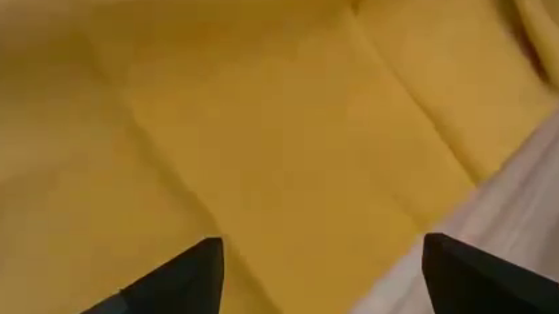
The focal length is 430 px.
- Could you estimate how far the point at (x=536, y=193) is from the camera? Roughly is fine. Reply in plain English.
- It's about 22 cm away.
- Quick one: the point at (x=442, y=154) nearer the lens than the point at (x=119, y=140)?
- no
- Estimate how far from the lens the point at (x=466, y=148) is. Roughly is fine. Reply in plain English.
- The point at (x=466, y=148) sits about 22 cm away.
- Compare the point at (x=98, y=90) with the point at (x=535, y=32): which one is closer to the camera? Reply in plain English.
- The point at (x=98, y=90) is nearer.
